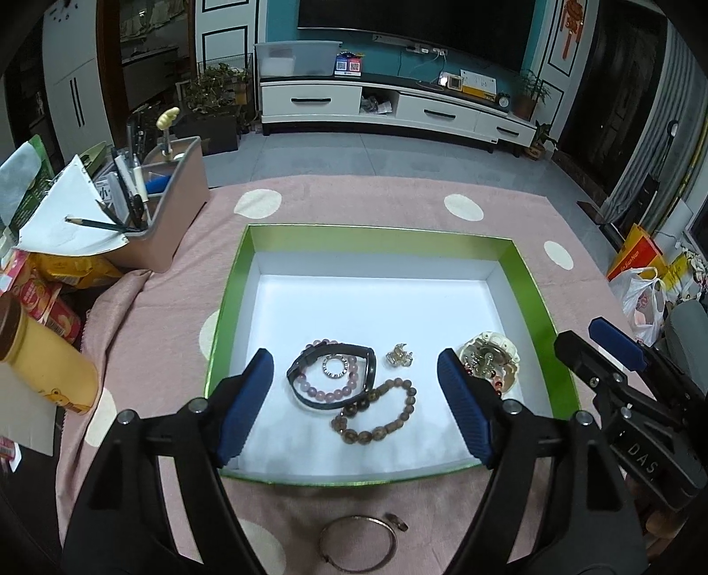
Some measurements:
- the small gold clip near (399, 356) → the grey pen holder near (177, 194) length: 12.4 in
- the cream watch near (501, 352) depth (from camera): 8.6 in
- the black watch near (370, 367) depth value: 8.3 in
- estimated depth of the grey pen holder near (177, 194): 10.7 in
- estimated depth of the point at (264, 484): 6.5 in
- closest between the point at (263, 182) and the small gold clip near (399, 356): The small gold clip near (399, 356)
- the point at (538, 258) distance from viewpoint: 14.2 in
